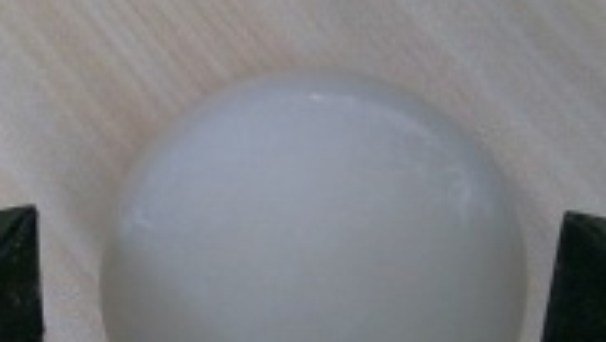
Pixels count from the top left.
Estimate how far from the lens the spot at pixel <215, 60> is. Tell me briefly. 13.7 cm from the camera.
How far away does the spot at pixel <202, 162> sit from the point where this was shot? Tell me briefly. I'd estimate 10.2 cm.
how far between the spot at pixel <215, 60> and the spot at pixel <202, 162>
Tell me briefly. Around 4.0 cm.
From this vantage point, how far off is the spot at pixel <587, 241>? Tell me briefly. 9.1 cm.
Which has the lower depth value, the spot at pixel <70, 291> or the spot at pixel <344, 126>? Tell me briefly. The spot at pixel <344, 126> is the nearer one.
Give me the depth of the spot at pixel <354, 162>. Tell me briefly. Estimated at 10.5 cm.
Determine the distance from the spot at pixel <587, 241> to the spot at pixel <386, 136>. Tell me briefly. Roughly 3.0 cm in a straight line.
